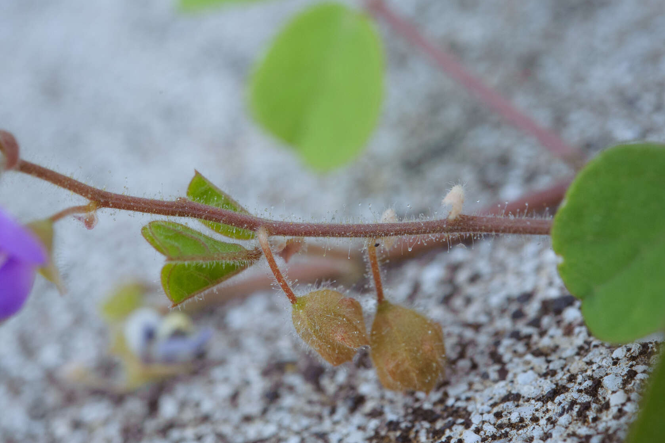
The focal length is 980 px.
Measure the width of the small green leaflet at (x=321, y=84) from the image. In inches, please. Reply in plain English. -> Close to 0.4 in.
